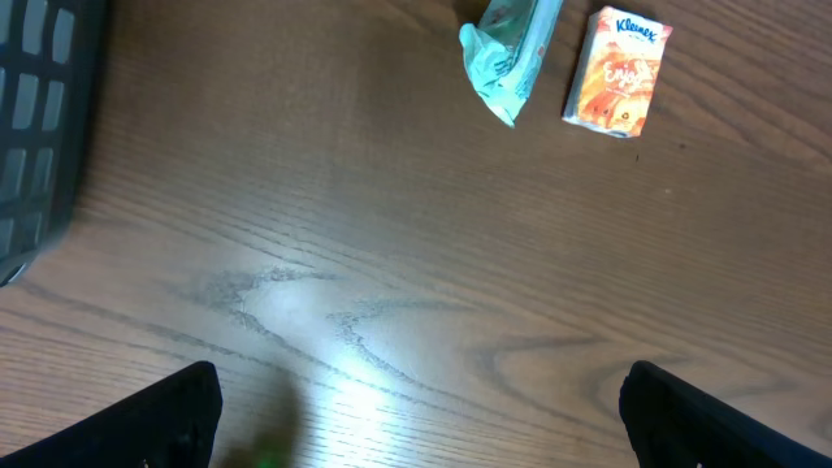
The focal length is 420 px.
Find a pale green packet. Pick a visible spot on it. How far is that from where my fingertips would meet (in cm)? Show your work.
Where the fingertips would meet: pixel (416, 384), depth ≈ 9.5 cm
Pale green packet: pixel (507, 43), depth ≈ 26.5 cm
Forward = object depth - fingertip depth = 26.5 - 9.5 = 17.0 cm
Right of the fingertips ≈ 5.6 cm
Down from the fingertips ≈ -15.4 cm
Total distance = √(forward² + right² + down²) = √(17.0² + 5.6² + (-15.4)²) = 23.6 cm
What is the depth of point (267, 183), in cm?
29.2
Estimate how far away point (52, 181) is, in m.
0.245
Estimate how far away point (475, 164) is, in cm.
30.8
